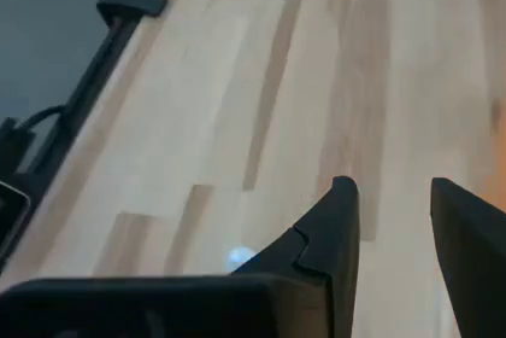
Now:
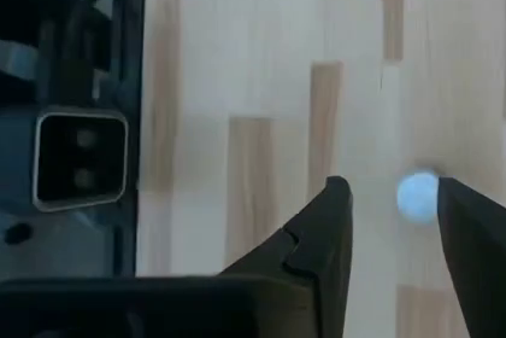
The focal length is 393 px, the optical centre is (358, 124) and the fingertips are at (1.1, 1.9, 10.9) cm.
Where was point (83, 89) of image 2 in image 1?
[8, 170]
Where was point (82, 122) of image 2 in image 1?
out of view
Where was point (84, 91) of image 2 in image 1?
[8, 171]
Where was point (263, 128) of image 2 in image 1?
[143, 223]
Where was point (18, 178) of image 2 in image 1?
out of view
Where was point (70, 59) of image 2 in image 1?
[11, 145]
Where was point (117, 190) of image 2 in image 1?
out of view
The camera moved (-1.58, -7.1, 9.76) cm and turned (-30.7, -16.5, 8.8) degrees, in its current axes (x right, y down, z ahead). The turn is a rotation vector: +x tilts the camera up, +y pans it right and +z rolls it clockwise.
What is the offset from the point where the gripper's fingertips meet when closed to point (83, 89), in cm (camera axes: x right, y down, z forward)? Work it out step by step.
Same point in image 1: (8, 170)
Lens distortion: small
Corrected for the turn = (8, 170) rotated by (30.7, 16.5, -8.8) degrees = (157, 1)
Parallax in y = 1 − 89 = -88 px
Pixels from centre = 1 − 124 = -123 px
Depth = (focal length × move down − pixels from centre × move ahead) ÷ parallax = (393 × (-7.1) − (-123) × 9.76) ÷ (-88) = (-2790.3 − (-1200.48)) ÷ (-88) = -1589.82 ÷ (-88) = 18.1 cm
Right of the camera = (x − centre x) × depth ÷ focal length = (83 − 358) × 18.1 ÷ 393 = -12.7 cm
Down from the camera = (y − centre y) × depth ÷ focal length = (89 − 124) × 18.1 ÷ 393 = -1.6 cm
Offset = (right, down, depth) − fingertips = (-12.7, -1.6, 18.1) − (1.1, 1.9, 10.9) = (-13.8, -3.5, 7.2) cm
Between the fingers? no
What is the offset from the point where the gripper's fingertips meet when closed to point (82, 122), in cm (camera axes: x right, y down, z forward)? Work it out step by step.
Same point in image 1: out of view, so can't triangulate
Estimated depth ≈ 17.3 cm
Right of the camera ≈ -12.3 cm
Down from the camera ≈ -0.1 cm
Offset = (right, down, depth) − fingertips = (-12.3, -0.1, 17.3) − (1.1, 1.9, 10.9) = (-13.4, -2.0, 6.4) cm
Between the fingers? no
